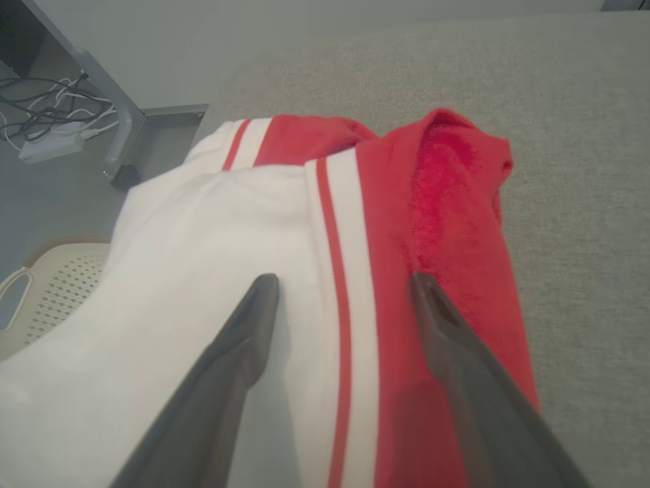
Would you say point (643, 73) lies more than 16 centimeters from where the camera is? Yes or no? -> yes
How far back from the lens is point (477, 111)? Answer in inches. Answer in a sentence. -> The distance between the lens and point (477, 111) is 8.8 inches.
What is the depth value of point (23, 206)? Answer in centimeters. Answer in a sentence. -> The depth of point (23, 206) is 84.2 centimeters.
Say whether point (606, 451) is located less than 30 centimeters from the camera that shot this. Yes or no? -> yes
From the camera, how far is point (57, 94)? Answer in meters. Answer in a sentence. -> In camera coordinates, point (57, 94) has a depth of 0.929 meters.
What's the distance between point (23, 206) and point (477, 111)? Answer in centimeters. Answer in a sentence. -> The vector from point (23, 206) to point (477, 111) has a length of 104.5 centimeters.
